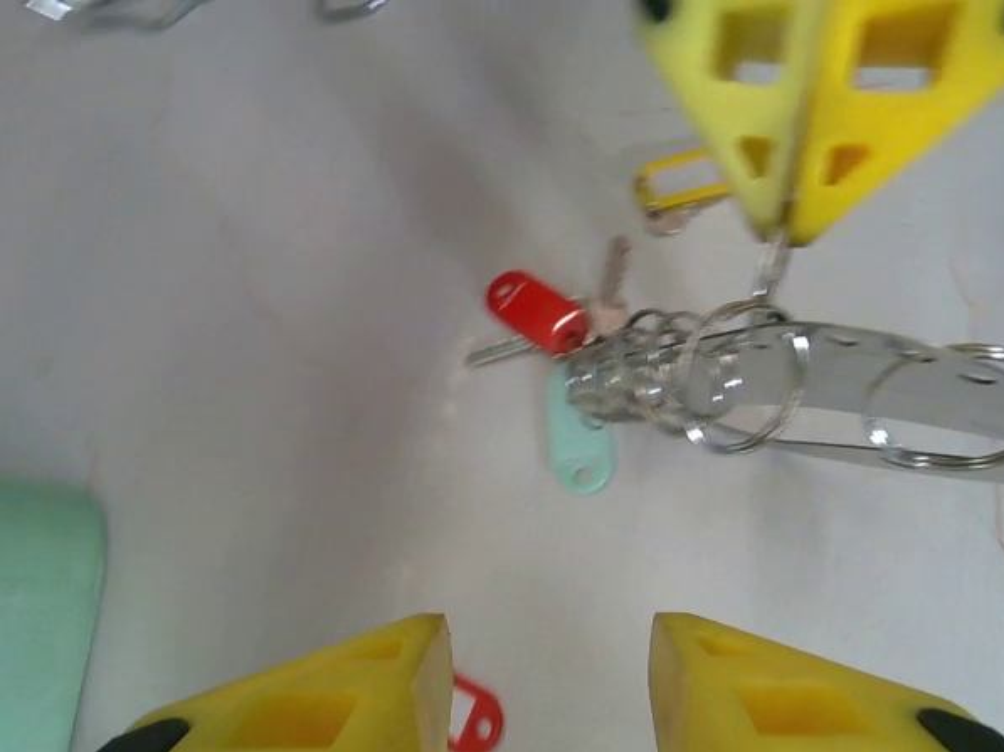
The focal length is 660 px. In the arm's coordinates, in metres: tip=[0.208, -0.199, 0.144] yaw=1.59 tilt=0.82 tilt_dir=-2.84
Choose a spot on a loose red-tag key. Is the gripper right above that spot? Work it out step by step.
Loose red-tag key: pixel (475, 715)
Going straight down, the gripper lands at: (667, 638)
Gap right in the image ≈ -0.064 m
Gap up in the image ≈ -0.024 m
Image right, in the arm's axes = (cos(yaw), sin(yaw)) = (cos(1.59), sin(1.59)) = (-0.019, 1.000)
Image up, in the arm's axes = (-sin(yaw), cos(yaw)) = (-1.000, -0.019)
Move = gap right · image right + gap up · image up = -0.064 · (-0.019, 1.000) + (-0.024) · (-1.000, -0.019) = (0.025, -0.064) m
New position = tip + move = (0.208, -0.199) + (0.025, -0.064) = (0.233, -0.263) m
Distance to move = √(0.025² + (-0.064)²) = 0.069 m
Lined up (within 0.02 m)? 0.069 ≥ 0.02, so no
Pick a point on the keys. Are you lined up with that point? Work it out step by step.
Keys: pixel (535, 310)
Going straight down, the gripper lands at: (667, 638)
Gap right in the image ≈ -0.037 m
Gap up in the image ≈ 0.114 m
Image right, in the arm's axes = (cos(yaw), sin(yaw)) = (cos(1.59), sin(1.59)) = (-0.019, 1.000)
Image up, in the arm's axes = (-sin(yaw), cos(yaw)) = (-1.000, -0.019)
Move = gap right · image right + gap up · image up = -0.037 · (-0.019, 1.000) + 0.114 · (-1.000, -0.019) = (-0.113, -0.039) m
New position = tip + move = (0.208, -0.199) + (-0.113, -0.039) = (0.095, -0.238) m
Distance to move = √((-0.113)² + (-0.039)²) = 0.120 m
Lined up (within 0.02 m)? 0.120 ≥ 0.02, so no
